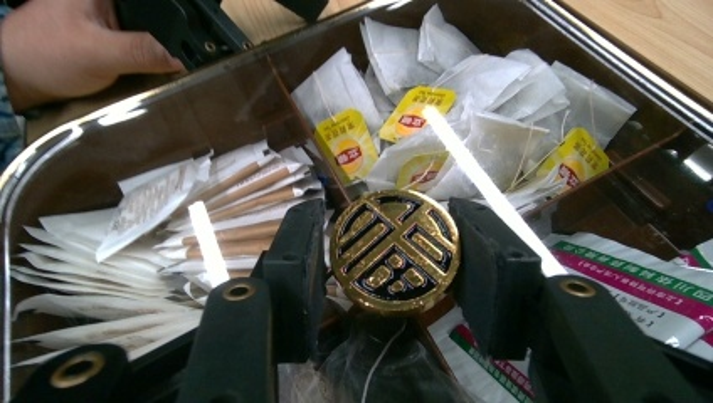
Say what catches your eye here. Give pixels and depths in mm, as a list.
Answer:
- round gold-and-black medallion (396, 251): 89 mm

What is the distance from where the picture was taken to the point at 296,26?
0.277m

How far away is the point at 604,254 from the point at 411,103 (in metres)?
0.098

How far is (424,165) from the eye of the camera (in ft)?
0.465

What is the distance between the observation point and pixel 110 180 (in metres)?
0.183

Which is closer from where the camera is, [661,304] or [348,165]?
[661,304]

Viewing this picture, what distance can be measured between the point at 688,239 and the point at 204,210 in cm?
20.2

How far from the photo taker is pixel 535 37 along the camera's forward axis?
17.4 centimetres

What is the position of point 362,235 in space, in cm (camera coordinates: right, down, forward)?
(0.2, 0.9, 9.3)

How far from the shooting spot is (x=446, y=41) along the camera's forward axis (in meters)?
0.185

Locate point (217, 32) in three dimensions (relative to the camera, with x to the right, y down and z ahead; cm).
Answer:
(-7.2, -8.8, 18.9)

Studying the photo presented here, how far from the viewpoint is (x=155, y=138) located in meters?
0.184

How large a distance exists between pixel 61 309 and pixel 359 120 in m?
0.135

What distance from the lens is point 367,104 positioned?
0.560 feet

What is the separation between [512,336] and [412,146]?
0.265ft

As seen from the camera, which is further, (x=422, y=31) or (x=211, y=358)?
(x=422, y=31)

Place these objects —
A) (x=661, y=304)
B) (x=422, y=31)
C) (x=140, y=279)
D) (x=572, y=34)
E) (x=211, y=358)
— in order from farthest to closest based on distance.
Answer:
(x=422, y=31) → (x=572, y=34) → (x=140, y=279) → (x=661, y=304) → (x=211, y=358)

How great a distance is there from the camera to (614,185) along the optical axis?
0.512 ft
